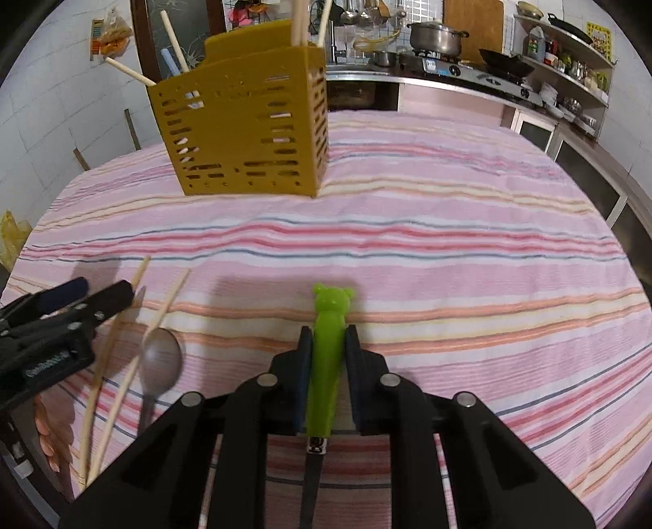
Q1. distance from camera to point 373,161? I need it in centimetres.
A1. 24.3 cm

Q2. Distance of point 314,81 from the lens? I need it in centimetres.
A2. 15.5 cm

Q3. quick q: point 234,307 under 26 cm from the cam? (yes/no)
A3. yes

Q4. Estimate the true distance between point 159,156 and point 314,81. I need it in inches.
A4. 12.3 in

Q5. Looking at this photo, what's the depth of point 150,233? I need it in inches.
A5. 7.8 in

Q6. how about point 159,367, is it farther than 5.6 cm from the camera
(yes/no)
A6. yes

